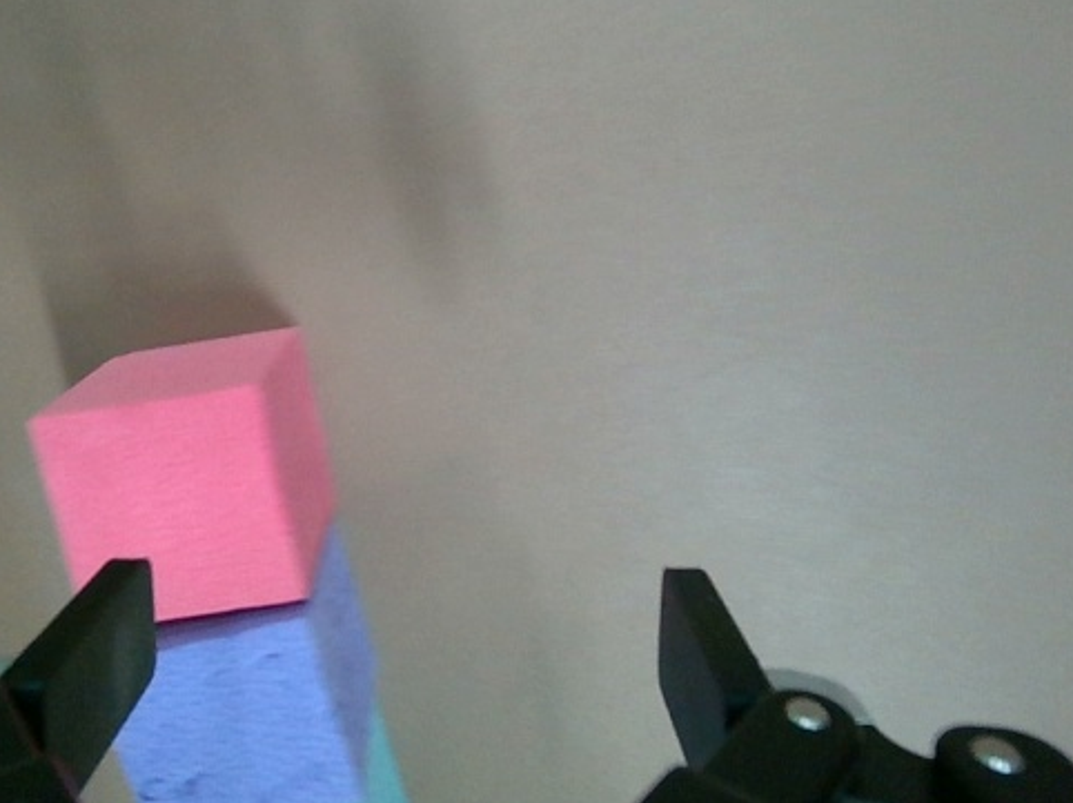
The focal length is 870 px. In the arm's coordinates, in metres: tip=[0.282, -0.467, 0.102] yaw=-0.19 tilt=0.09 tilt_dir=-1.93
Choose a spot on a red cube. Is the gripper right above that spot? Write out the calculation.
Red cube: at (185, 472)
Going straight down, the gripper lands at: (436, 418)
Gap right in the image ≈ -0.060 m
Gap up in the image ≈ 0.006 m (measured in the arm's xy plane; from this camera angle, the point appears below the landing spot)
Image right, in the arm's axes = (cos(yaw), sin(yaw)) = (cos(-0.19), sin(-0.19)) = (0.982, -0.189)
Image up, in the arm's axes = (-sin(yaw), cos(yaw)) = (0.189, 0.982)
Move = gap right × image right + gap up × image up = -0.060 × (0.982, -0.189) + 0.006 × (0.189, 0.982) = (-0.058, 0.017) m
New position = tip + move = (0.282, -0.467) + (-0.058, 0.017) = (0.224, -0.450) m
Distance to move = √((-0.058)² + 0.017²) = 0.060 m
Lined up (within 0.02 m)? 0.060 ≥ 0.02, so no
